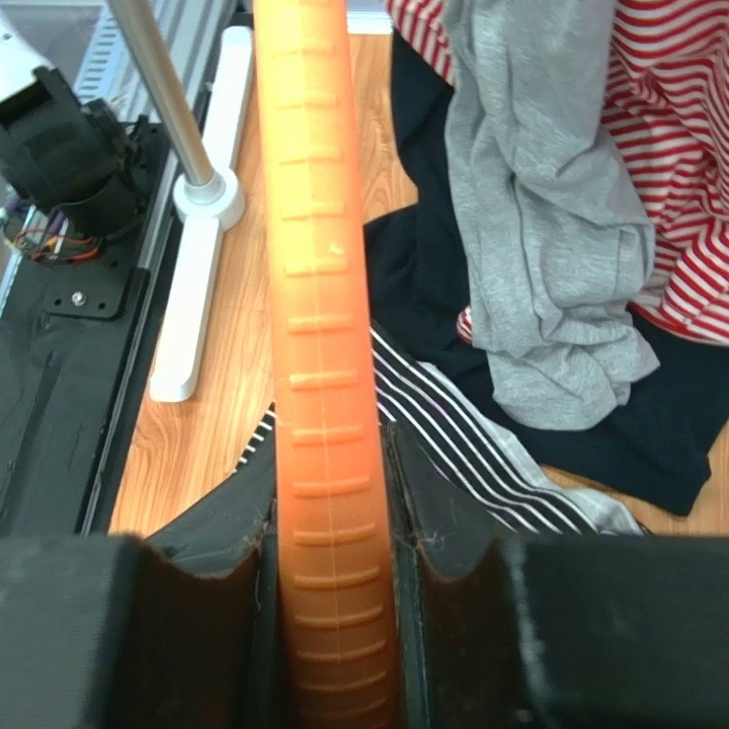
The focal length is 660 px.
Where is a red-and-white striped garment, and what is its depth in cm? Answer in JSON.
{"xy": [711, 114], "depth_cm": 34.3}
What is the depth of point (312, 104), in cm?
9.0
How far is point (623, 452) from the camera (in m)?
0.455
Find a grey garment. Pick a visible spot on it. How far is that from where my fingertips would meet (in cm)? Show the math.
Where the fingertips would meet: at (347, 437), depth ≈ 14.9 cm
Grey garment: at (558, 234), depth ≈ 43.8 cm
Ahead = object depth − fingertip depth = 43.8 − 14.9 = 28.9 cm
Right of the fingertips ≈ 14.1 cm
Down from the fingertips ≈ -10.3 cm
Straight-line distance = √(ahead² + right² + down²) = √(28.9² + 14.1² + (-10.3)²) = 33.8 cm
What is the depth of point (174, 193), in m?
0.556
